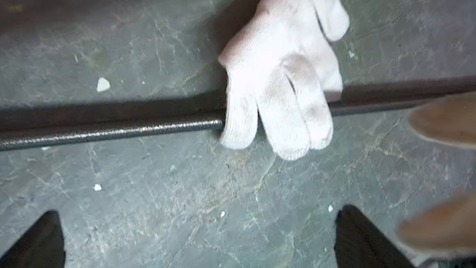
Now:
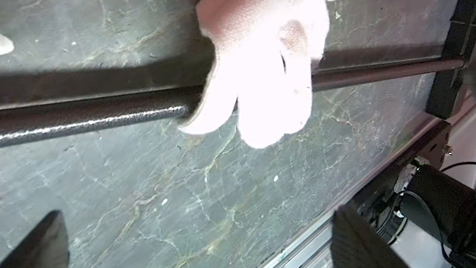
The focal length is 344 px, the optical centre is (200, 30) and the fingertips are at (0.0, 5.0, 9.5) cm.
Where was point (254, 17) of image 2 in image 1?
[251, 46]
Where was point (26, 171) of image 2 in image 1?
[120, 171]
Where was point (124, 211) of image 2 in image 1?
[190, 216]
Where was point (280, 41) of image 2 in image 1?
[283, 67]
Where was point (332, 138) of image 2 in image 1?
[385, 172]
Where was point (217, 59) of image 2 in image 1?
[229, 76]
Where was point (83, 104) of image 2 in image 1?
[150, 117]
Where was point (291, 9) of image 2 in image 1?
[289, 44]
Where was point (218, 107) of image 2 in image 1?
[241, 116]
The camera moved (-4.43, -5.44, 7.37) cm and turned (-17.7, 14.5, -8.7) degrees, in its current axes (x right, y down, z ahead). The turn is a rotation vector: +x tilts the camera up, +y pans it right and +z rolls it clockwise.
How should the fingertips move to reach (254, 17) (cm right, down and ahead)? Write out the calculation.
Same point in image 1: (251, 46)
Lens distortion: small
Without the rotation = (251, 46) rotated by (17.7, -14.5, 8.7) degrees = (169, -61)
Shift in x = 169 - 254 = -85 px
Pixels from centre = 169 - 200 = -31 px
Depth = (focal length × move right - pixels from centre × move ahead) / shift = (344 × (-4.43) - (-31) × 7.37) / (-85) = (-1523.92 - (-228.47)) / (-85) = -1295.45 / (-85) = 15.2 cm
Right of the camera = (x - centre x) × depth / focal length = (254 - 200) × 15.2 / 344 = 2.4 cm
Down from the camera = (y - centre y) × depth / focal length = (17 - 30) × 15.2 / 344 = -0.6 cm
Offset = (right, down, depth) - fingertips = (2.4, -0.6, 15.2) - (0.0, 5.0, 9.5) = (2.4, -5.6, 5.7) cm
Would the fingertips close on that exact spot? no
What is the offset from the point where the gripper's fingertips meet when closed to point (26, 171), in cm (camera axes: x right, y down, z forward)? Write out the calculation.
Same point in image 1: (120, 171)
Lens distortion: small
Without the rotation = (120, 171) rotated by (17.7, -14.5, 8.7) degrees = (16, 45)
Shift in y = 45 - 171 = -126 px
Pixels from centre = 45 - 30 = 15 px
Depth = (focal length × move down - pixels from centre × move ahead) / shift = (344 × (-5.44) - 15 × 7.37) / (-126) = (-1871.36 - 110.55) / (-126) = -1981.91 / (-126) = 15.7 cm
Right of the camera ≈ -7.9 cm
Down from the camera ≈ 6.0 cm
Offset = (right, down, depth) - fingertips = (-7.9, 6.0, 15.7) - (0.0, 5.0, 9.5) = (-7.9, 1.0, 6.2) cm
Would the fingertips close on that exact spot? no
